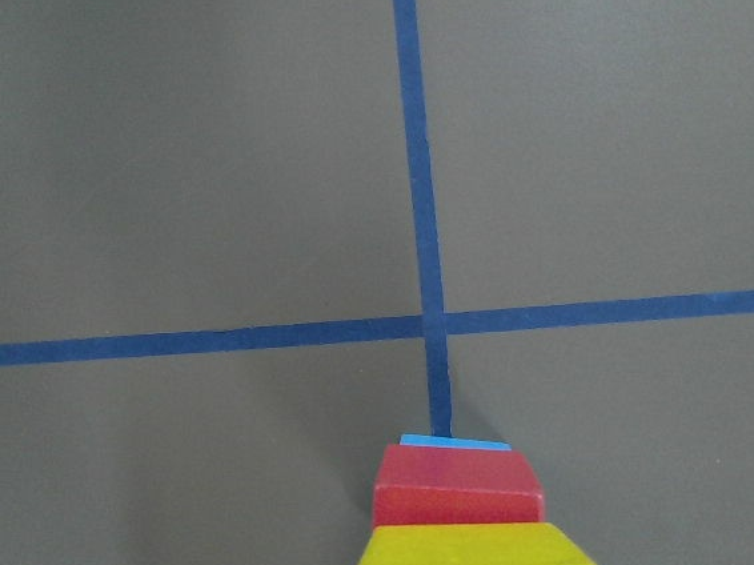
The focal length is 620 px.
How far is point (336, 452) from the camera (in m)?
0.278
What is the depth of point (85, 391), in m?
0.281
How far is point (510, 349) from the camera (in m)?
0.276
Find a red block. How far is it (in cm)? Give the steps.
Location: (428, 485)
Edges: (375, 485), (537, 482)
Span in pixels = sqrt((537 - 375)^2 + (485 - 482)^2) = 162 px
Physical span: about 5.3 cm
Depth = focal length * physical span / span in pixels = 620 * 5.3 / 162 = 20.3 cm
